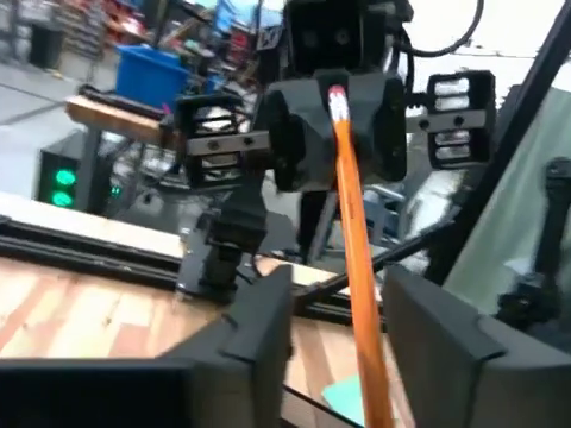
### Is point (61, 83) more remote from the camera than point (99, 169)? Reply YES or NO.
YES

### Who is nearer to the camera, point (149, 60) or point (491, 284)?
point (149, 60)

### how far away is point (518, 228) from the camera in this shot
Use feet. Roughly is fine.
8 feet

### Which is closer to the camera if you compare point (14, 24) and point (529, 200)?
point (529, 200)

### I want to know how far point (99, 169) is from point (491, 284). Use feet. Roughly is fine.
8 feet

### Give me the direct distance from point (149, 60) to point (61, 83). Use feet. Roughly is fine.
13 feet

